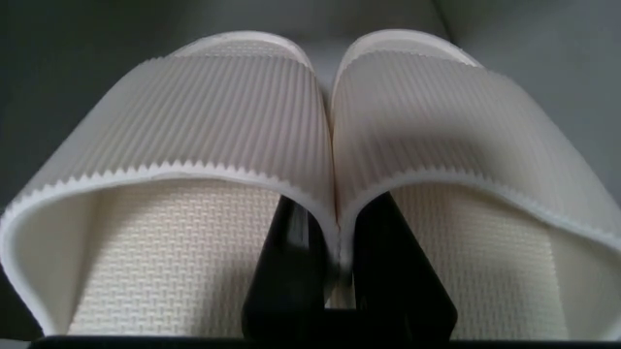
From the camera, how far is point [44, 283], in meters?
0.106 meters
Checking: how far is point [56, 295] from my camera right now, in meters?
0.110 meters
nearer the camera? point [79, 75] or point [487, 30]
point [487, 30]
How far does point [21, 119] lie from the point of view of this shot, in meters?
0.194 meters
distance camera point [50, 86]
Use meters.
0.205 meters
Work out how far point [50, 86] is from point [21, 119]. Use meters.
0.028 meters
